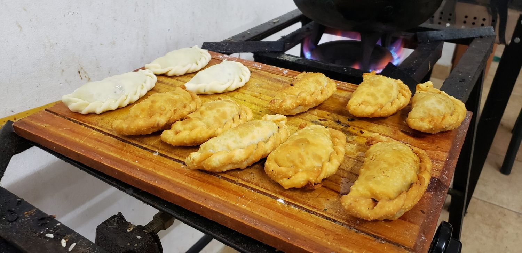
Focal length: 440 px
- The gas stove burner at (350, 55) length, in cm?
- 15.2 centimetres
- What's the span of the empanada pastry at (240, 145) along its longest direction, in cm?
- 12.7 centimetres
